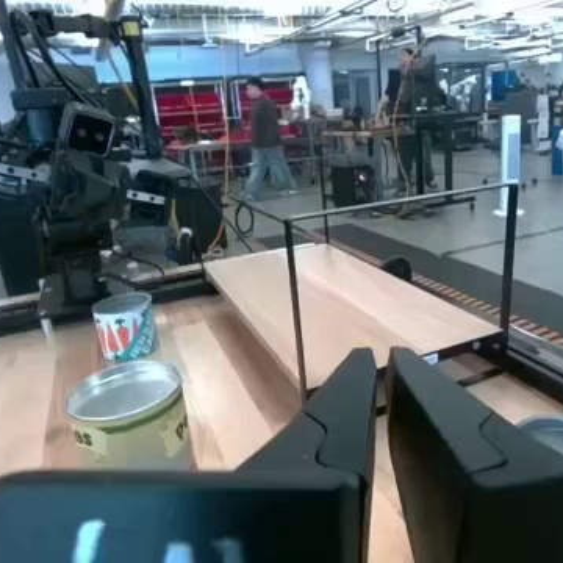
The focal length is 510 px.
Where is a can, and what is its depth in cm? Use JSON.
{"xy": [124, 311], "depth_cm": 53.6}
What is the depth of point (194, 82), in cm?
456.1
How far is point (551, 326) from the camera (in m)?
2.629
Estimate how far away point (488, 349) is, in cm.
47.2
